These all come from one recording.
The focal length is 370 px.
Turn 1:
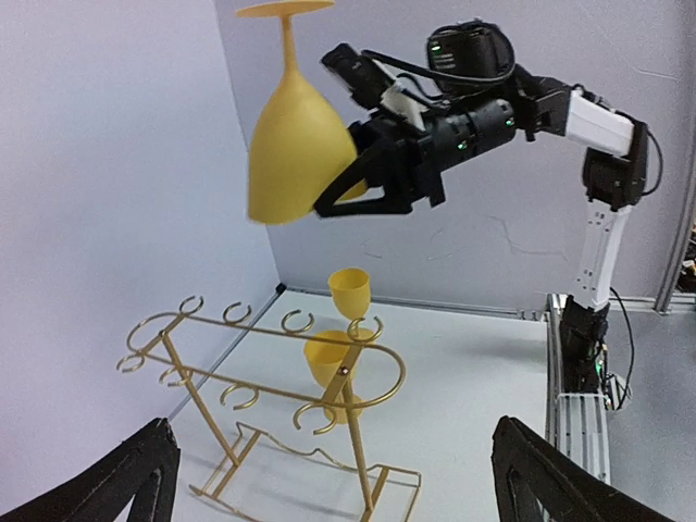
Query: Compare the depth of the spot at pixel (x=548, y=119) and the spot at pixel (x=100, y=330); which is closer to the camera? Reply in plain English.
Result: Going with the spot at pixel (x=548, y=119).
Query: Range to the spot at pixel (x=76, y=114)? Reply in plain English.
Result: 0.486 m or so.
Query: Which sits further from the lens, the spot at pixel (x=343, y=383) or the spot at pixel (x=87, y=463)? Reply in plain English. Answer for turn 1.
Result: The spot at pixel (x=87, y=463) is more distant.
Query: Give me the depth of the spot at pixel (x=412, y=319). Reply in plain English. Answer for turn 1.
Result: Roughly 0.857 m from the viewpoint.
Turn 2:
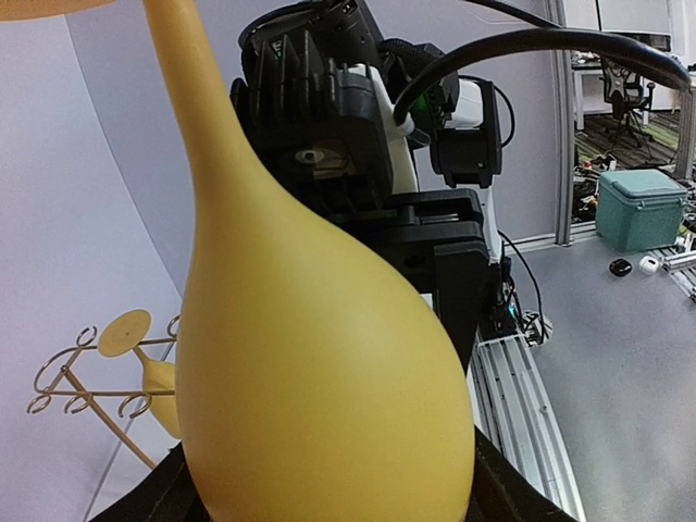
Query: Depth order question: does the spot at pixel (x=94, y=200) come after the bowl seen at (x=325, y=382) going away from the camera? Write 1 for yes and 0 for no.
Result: 1
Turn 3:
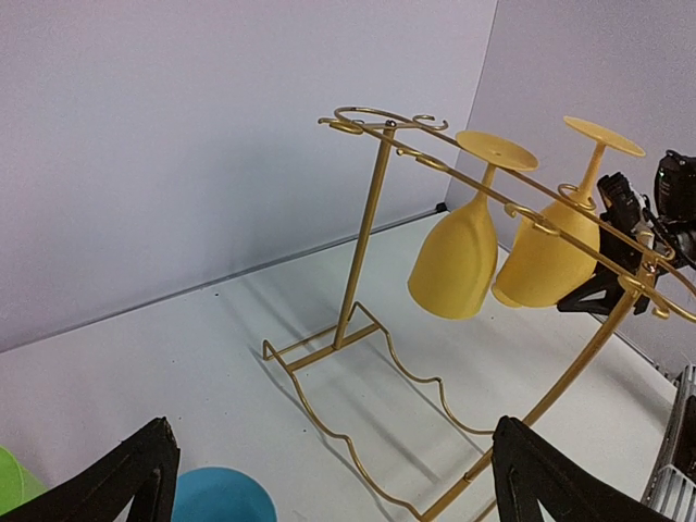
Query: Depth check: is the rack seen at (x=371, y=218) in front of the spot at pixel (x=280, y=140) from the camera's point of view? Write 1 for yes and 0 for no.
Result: 1
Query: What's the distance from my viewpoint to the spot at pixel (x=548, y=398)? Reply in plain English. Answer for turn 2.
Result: Roughly 0.502 m.
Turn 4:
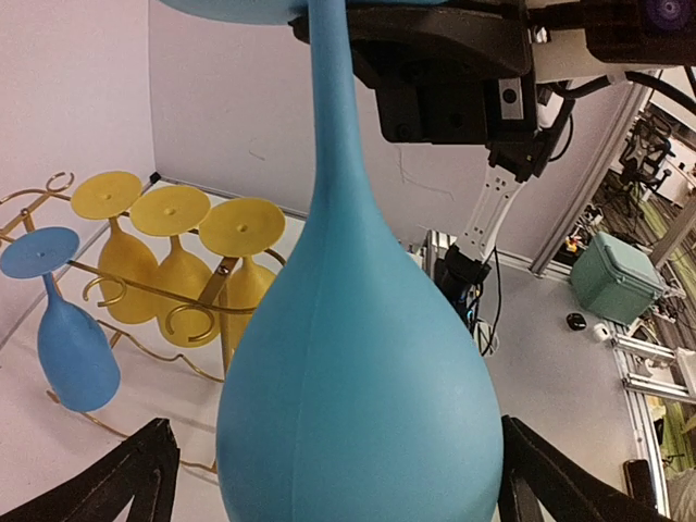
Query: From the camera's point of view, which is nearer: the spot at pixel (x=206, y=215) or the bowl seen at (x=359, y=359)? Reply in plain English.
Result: The bowl seen at (x=359, y=359), it seems.
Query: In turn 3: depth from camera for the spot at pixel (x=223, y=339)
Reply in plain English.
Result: I'd estimate 0.503 m.
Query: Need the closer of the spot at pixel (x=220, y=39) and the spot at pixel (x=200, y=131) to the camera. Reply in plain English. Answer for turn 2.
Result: The spot at pixel (x=200, y=131) is the nearer one.
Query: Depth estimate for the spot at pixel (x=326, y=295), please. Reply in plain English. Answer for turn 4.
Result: 0.070 m, roughly.
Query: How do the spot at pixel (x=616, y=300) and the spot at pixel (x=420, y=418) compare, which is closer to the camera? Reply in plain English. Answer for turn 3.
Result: The nearer one is the spot at pixel (x=616, y=300).
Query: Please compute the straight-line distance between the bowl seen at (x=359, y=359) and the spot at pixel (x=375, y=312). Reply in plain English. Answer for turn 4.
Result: Estimated: 0.009 m.
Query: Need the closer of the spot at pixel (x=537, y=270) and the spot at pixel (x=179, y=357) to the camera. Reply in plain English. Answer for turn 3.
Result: the spot at pixel (x=537, y=270)
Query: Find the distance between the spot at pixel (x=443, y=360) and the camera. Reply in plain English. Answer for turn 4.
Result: 0.069 m or so.
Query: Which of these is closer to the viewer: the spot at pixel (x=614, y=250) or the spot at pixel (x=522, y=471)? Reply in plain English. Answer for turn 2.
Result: Closer: the spot at pixel (x=522, y=471)
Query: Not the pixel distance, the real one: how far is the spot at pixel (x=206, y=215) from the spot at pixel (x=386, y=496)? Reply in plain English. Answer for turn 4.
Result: 0.292 m or so.
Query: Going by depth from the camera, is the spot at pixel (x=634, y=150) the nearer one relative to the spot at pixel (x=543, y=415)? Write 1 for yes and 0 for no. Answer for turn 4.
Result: 0
